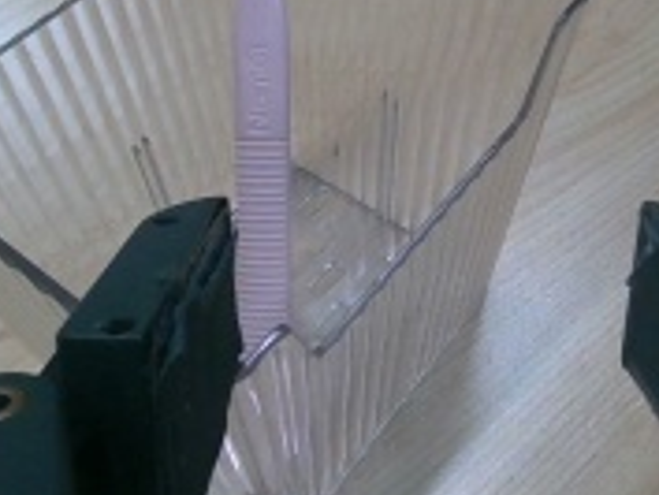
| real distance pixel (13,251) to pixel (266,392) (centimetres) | 4 |
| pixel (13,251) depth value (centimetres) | 11 |
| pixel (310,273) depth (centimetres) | 24 |
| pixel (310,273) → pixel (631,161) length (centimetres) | 11 |
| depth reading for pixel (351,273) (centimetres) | 24 |
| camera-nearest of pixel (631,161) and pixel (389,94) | pixel (389,94) |
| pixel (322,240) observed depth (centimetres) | 25 |
